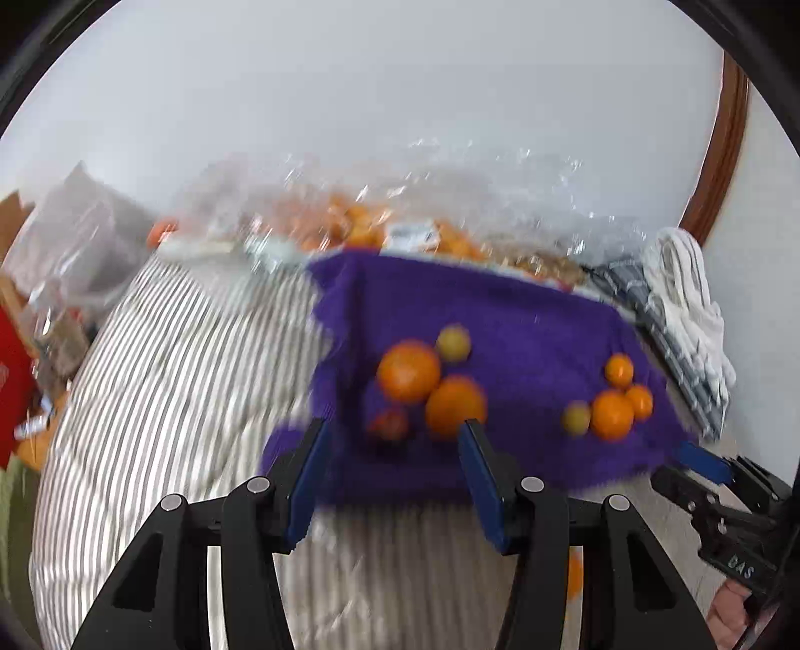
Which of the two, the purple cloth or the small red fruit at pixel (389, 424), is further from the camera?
the purple cloth
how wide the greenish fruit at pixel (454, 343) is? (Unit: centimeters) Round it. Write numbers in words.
three centimetres
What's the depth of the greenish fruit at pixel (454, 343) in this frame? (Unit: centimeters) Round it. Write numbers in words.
twenty-three centimetres
